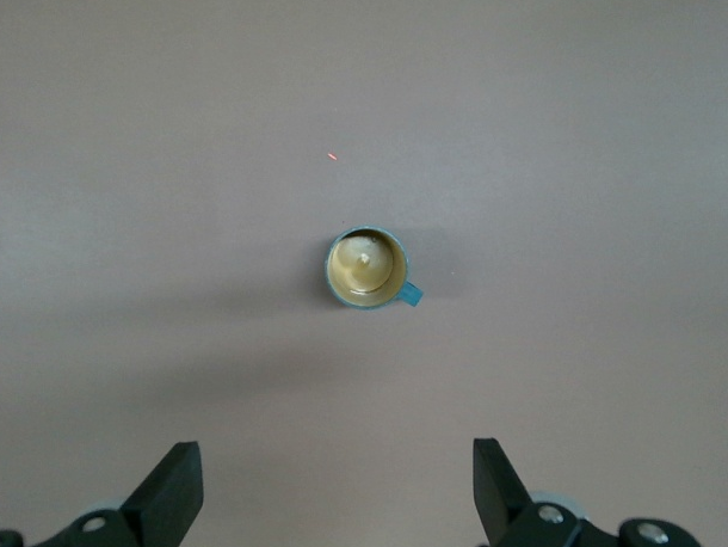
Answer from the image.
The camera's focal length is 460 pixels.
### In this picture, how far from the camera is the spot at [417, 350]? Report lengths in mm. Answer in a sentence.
The distance from the camera to the spot at [417, 350] is 557 mm.

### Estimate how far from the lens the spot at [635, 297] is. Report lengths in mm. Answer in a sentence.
The spot at [635, 297] is at a depth of 559 mm.

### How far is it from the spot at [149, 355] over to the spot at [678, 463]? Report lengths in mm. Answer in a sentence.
The straight-line distance between the spot at [149, 355] and the spot at [678, 463] is 676 mm.

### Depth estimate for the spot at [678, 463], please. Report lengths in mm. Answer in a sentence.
The depth at the spot at [678, 463] is 581 mm.

